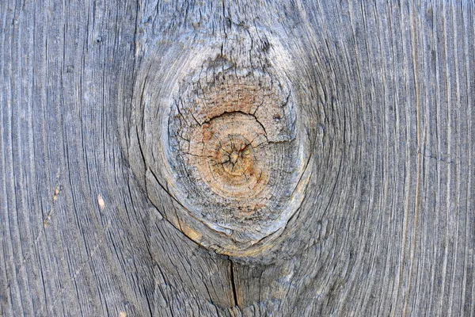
> How long do you think the wood knot is (inches)? Round it. Just the number.
2
> The wood knot is how far from the camera (inches)? Round it. Just the number.
7
